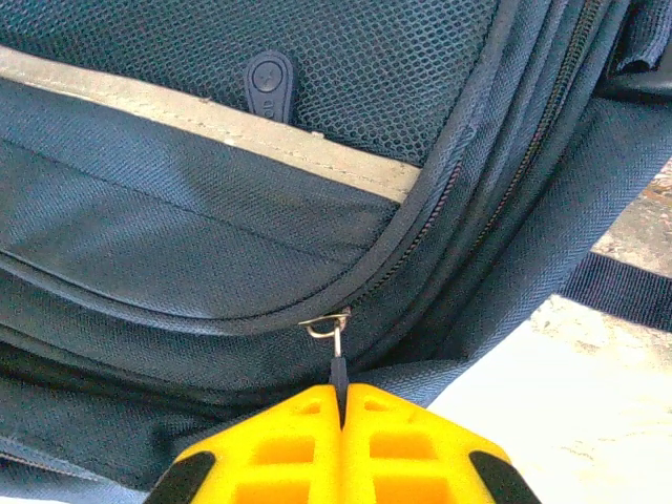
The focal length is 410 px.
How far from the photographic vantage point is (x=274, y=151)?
0.115 m

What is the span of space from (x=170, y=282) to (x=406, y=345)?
0.267 feet

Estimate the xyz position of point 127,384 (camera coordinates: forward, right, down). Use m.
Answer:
(0.138, -0.071, 0.045)

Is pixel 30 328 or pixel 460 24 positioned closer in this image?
pixel 460 24

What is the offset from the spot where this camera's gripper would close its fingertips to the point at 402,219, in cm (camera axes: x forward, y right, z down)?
(2.1, 1.7, -4.4)

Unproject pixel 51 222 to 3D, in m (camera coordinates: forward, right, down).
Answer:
(0.125, -0.088, -0.009)

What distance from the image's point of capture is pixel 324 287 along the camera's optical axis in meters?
0.119

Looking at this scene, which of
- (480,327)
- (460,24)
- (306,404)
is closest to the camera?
(306,404)

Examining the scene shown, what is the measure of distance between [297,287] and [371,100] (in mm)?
57

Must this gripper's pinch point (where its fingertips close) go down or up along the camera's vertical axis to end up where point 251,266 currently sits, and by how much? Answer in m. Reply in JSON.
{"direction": "up", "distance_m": 0.031}

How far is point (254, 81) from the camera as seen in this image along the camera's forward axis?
4.47 inches

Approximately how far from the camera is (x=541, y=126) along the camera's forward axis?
0.135m

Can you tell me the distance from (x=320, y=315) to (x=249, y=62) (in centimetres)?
7.4

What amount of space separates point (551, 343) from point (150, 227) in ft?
0.545

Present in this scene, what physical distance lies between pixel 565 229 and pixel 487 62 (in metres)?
0.058

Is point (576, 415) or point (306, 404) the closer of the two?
point (306, 404)

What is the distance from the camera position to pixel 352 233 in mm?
116

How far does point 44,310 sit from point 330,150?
0.357 feet

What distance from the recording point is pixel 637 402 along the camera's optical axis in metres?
0.172

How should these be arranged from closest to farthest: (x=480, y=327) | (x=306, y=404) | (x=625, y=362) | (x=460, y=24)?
(x=306, y=404), (x=460, y=24), (x=480, y=327), (x=625, y=362)

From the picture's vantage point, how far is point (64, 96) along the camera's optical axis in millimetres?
122

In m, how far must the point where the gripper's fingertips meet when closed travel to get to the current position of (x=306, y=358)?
0.041

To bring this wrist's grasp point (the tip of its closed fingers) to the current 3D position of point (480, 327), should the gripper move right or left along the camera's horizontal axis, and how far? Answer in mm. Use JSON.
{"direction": "right", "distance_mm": 45}

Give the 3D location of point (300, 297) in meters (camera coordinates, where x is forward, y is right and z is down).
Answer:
(0.118, -0.011, 0.013)

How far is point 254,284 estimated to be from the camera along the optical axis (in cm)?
12.0

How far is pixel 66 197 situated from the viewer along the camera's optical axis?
0.125 m

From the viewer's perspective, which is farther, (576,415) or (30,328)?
(576,415)
